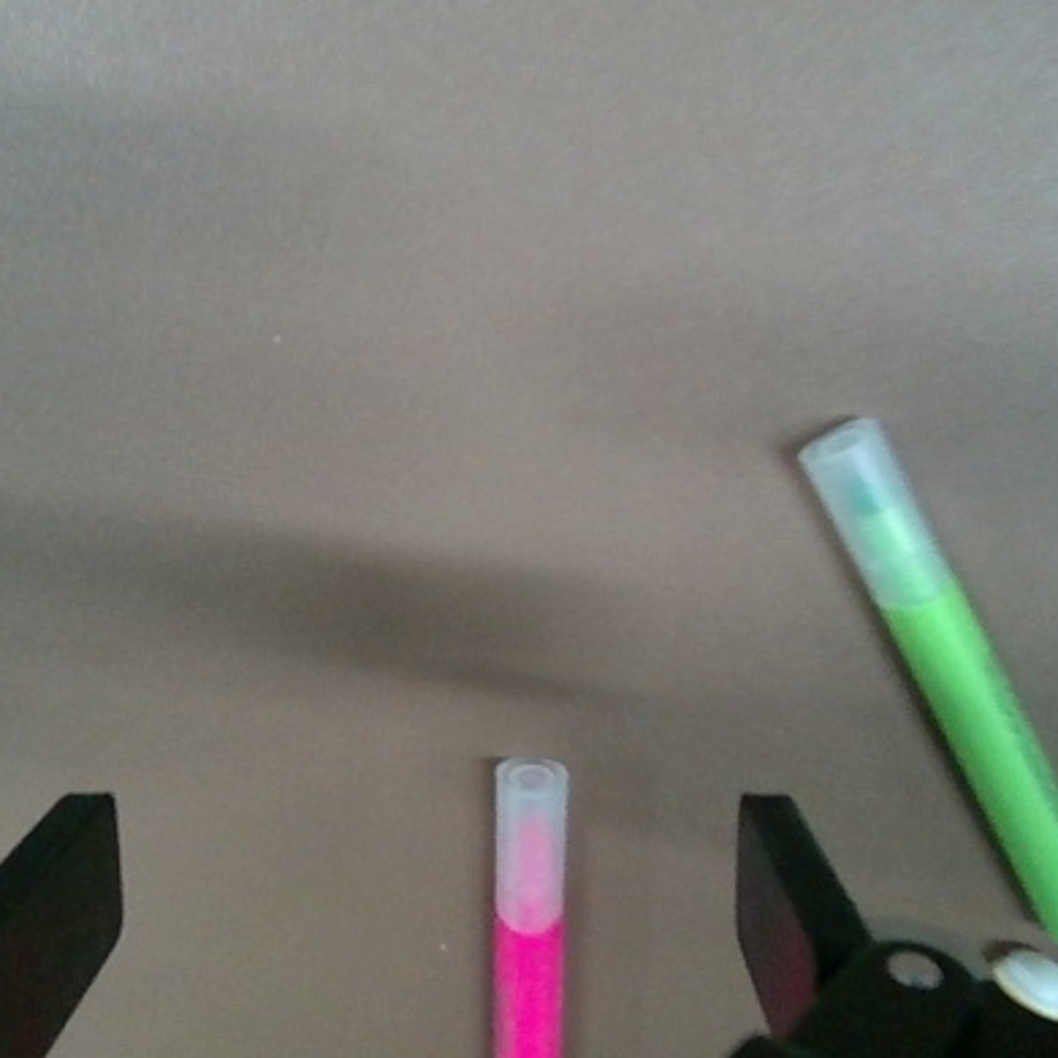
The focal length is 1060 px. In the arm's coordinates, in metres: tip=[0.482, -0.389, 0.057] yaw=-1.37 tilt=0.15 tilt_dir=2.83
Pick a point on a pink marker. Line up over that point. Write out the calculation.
Pink marker: pixel (527, 785)
Going straight down, the gripper lands at: (471, 686)
Error right in the picture ≈ 0.012 m
Error up in the picture ≈ -0.023 m
Picture right, in the arm's axes = (cos(yaw), sin(yaw)) = (cos(-1.37), sin(-1.37)) = (0.199, -0.980)
Picture up, in the arm's axes = (-sin(yaw), cos(yaw)) = (0.980, 0.199)
Move = error right * picture right + error up * picture up = 0.012 * (0.199, -0.980) + (-0.023) * (0.980, 0.199) = (-0.020, -0.016) m
Goal = tip + move = (0.482, -0.389) + (-0.020, -0.016) = (0.462, -0.405) m
Length of the move = sqrt((-0.020)^2 + (-0.016)^2) = 0.026 m
Lined up before the move (within 0.02 m)? 0.026 >= 0.02, so no
